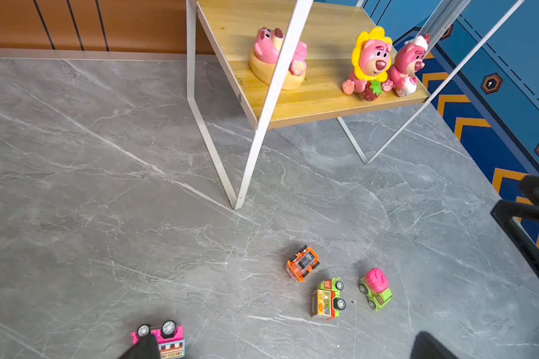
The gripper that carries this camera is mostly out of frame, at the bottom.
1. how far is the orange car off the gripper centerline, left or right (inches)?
right by 0.9 inches
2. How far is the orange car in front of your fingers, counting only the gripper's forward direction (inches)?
8.3 inches
